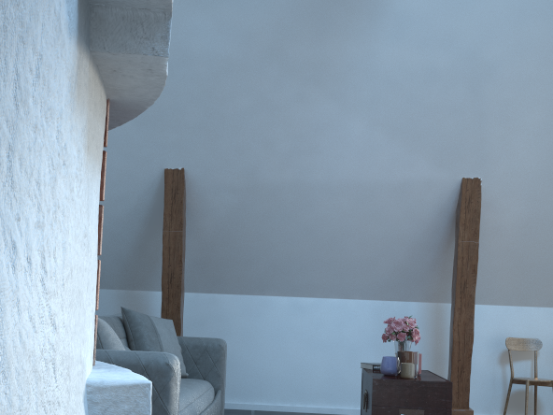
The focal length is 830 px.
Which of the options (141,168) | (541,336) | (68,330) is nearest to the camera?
(68,330)

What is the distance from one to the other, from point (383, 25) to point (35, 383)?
181 inches

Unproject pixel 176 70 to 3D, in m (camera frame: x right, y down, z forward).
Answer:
(-0.70, -0.95, 5.83)

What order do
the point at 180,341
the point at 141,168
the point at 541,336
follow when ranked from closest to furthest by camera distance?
the point at 180,341 < the point at 141,168 < the point at 541,336

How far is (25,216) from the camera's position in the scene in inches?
55.9

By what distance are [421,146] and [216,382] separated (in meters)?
2.25

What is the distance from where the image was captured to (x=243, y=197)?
6.38m

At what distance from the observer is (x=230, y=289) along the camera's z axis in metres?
6.89

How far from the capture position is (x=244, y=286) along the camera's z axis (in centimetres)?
686

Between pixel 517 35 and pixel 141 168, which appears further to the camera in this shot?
pixel 141 168

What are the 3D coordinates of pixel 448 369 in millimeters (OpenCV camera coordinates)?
(1322, 1244, 6314)

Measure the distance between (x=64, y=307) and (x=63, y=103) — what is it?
392 mm

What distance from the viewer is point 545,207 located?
6.27 metres

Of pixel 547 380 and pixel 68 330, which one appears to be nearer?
pixel 68 330

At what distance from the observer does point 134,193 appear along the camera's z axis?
21.1 feet

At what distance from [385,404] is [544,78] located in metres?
2.64

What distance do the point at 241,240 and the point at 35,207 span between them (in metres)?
5.15

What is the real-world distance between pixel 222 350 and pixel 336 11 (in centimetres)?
245

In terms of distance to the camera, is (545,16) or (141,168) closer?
(545,16)

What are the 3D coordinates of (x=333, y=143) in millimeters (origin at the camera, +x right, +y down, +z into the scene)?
(410, -463, 6074)

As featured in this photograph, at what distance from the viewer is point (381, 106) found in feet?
19.3

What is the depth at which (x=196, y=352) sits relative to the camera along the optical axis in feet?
19.2

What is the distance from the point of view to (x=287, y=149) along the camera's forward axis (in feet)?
20.1
